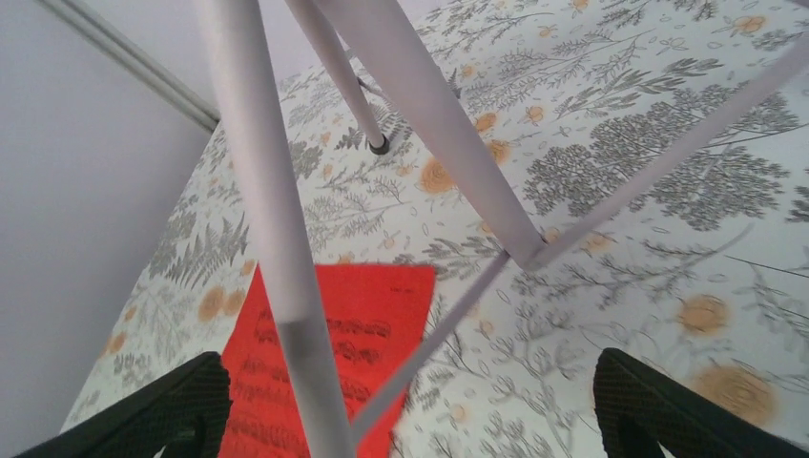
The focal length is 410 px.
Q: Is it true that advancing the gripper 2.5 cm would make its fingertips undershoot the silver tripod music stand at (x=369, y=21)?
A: yes
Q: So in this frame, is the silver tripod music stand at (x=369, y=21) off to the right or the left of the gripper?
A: left
